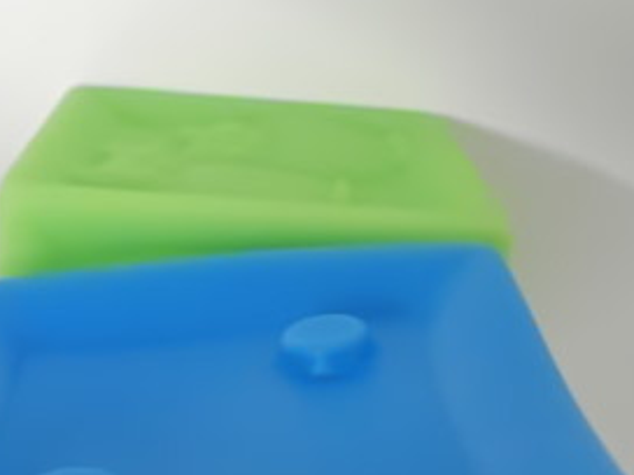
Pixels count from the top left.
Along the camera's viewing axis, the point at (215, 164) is 14.0 centimetres out.
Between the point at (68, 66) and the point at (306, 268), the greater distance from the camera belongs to the point at (68, 66).
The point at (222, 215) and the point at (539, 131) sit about 6.7 centimetres from each other.
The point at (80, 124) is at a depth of 15.0 centimetres.
